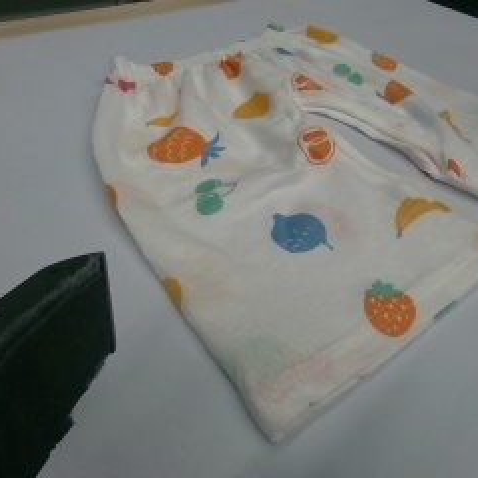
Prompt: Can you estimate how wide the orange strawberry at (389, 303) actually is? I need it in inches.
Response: 0.9 inches.

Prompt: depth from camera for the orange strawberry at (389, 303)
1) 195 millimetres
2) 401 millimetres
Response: 1) 195 millimetres

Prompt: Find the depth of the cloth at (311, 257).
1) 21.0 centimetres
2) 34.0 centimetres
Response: 1) 21.0 centimetres

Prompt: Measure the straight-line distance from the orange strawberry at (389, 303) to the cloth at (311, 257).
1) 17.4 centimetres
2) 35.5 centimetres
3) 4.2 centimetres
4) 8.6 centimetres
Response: 3) 4.2 centimetres

